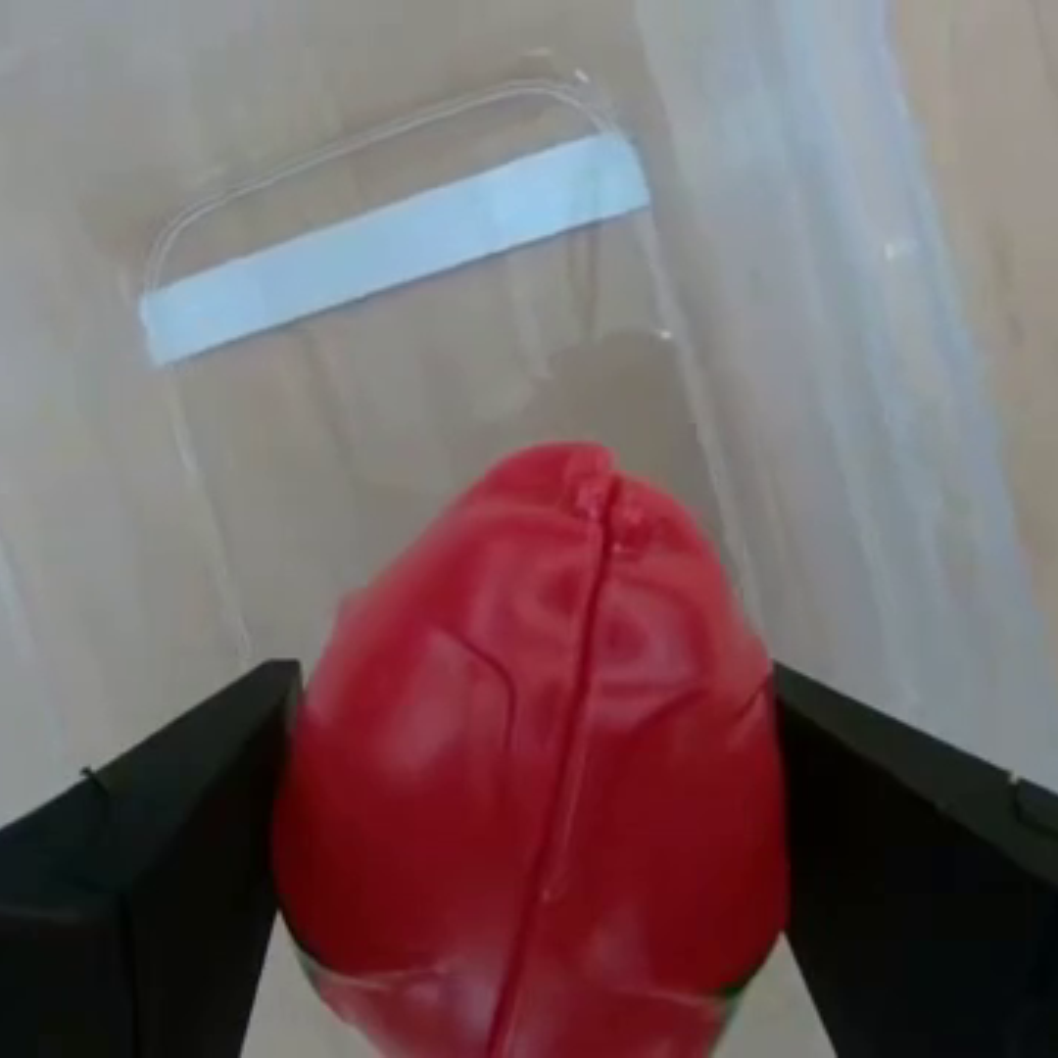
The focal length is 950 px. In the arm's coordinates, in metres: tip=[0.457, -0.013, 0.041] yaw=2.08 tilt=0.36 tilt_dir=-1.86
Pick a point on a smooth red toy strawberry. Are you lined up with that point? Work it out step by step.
Smooth red toy strawberry: pixel (536, 750)
Spot straight below the gripper: (510, 695)
Gap right in the picture ≈ 0.007 m
Gap up in the picture ≈ 0.005 m, ignoring height (the point only appears below the landing spot because of the viewpoint)
Picture right, in the arm's axes = (cos(yaw), sin(yaw)) = (cos(2.08), sin(2.08)) = (-0.487, 0.873)
Picture up, in the arm's axes = (-sin(yaw), cos(yaw)) = (-0.873, -0.487)
Move = gap right · picture right + gap up · picture up = 0.007 · (-0.487, 0.873) + 0.005 · (-0.873, -0.487) = (-0.008, 0.004) m
Goal = tip + move = (0.457, -0.013) + (-0.008, 0.004) = (0.449, -0.009) m
Distance to move = √((-0.008)² + 0.004²) = 0.009 m
Lined up (within 0.02 m)? 0.009 < 0.02, so yes
